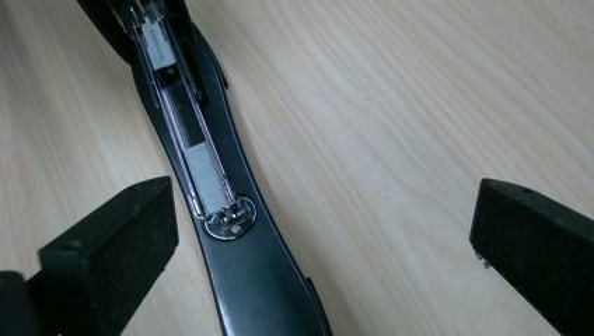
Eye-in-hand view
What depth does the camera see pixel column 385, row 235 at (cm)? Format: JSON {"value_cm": 17.3}
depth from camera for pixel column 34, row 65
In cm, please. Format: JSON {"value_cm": 21.0}
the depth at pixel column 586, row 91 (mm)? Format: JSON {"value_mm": 200}
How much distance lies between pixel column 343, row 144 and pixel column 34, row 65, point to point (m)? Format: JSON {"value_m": 0.220}
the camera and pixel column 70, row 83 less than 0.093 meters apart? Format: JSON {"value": false}
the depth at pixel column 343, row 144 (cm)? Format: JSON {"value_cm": 19.0}
